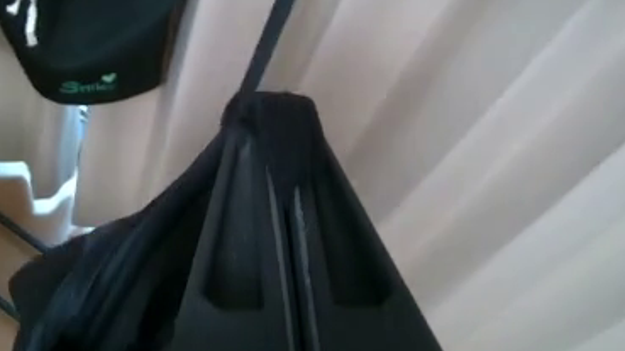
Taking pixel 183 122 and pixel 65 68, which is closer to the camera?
pixel 65 68

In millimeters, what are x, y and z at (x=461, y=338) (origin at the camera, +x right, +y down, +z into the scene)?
(262, 290, 1041)

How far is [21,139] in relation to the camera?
4.313 ft

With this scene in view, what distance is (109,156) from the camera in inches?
45.18

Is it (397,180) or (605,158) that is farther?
(397,180)

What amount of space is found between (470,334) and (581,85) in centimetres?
51.3

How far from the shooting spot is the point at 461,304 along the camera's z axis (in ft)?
3.195

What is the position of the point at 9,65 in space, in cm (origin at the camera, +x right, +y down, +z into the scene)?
(-67.2, -24.5, 113.6)

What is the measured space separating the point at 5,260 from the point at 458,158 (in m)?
1.054

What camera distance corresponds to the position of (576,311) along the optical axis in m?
0.893

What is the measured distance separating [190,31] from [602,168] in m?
0.595

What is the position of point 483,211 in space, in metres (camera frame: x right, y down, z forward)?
(0.247, 0.051, 0.852)

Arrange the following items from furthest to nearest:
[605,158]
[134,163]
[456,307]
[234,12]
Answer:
1. [134,163]
2. [456,307]
3. [234,12]
4. [605,158]

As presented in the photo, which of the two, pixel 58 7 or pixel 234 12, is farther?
pixel 234 12

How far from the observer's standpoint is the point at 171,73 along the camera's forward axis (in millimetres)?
920

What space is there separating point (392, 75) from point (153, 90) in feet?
1.418

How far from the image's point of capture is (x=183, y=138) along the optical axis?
101.9cm

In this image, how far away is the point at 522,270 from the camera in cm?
88.4

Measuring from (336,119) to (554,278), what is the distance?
0.400 m

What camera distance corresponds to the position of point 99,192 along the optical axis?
1.241 meters

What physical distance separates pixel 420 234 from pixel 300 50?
1.179ft

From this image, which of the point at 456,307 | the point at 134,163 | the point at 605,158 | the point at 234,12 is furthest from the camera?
the point at 134,163

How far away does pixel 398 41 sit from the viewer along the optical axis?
0.812m
